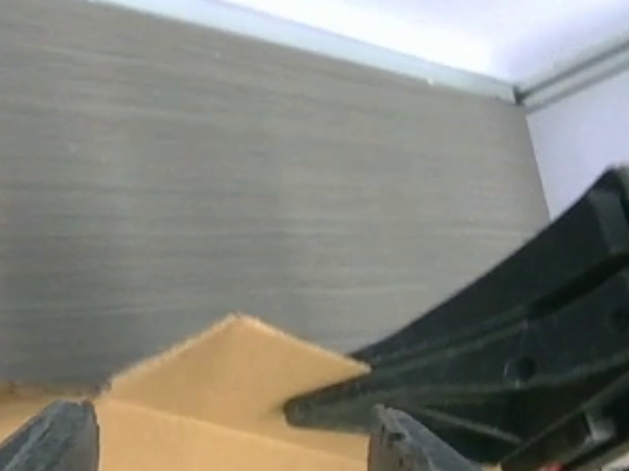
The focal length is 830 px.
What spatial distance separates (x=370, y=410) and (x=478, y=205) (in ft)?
1.84

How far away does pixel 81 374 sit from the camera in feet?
1.51

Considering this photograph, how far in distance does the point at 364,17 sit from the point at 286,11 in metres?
0.08

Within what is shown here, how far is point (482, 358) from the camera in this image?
0.849ft

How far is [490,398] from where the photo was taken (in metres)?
0.28

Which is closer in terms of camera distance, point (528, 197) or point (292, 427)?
point (292, 427)

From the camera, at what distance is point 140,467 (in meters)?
0.28

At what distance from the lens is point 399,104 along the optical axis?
30.32 inches

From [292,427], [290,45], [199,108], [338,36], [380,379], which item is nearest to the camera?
[380,379]

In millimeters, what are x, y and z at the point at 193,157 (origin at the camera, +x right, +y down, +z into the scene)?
(-84, -53, 573)

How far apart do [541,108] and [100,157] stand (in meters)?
0.62

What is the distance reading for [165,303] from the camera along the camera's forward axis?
0.52 meters

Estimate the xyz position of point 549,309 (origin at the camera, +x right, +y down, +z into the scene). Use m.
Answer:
(0.071, 0.023, 0.257)

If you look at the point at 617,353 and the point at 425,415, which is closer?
the point at 617,353

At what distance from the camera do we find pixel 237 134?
24.02 inches

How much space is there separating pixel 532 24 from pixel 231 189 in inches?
15.67

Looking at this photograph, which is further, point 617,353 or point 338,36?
point 338,36

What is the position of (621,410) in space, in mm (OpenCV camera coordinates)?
(97, 56, 265)

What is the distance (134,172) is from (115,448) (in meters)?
0.29

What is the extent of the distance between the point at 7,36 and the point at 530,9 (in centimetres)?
49.6

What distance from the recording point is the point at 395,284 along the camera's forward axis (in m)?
0.69

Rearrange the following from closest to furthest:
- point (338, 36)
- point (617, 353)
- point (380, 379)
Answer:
1. point (617, 353)
2. point (380, 379)
3. point (338, 36)

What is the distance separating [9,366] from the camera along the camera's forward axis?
43.1 cm
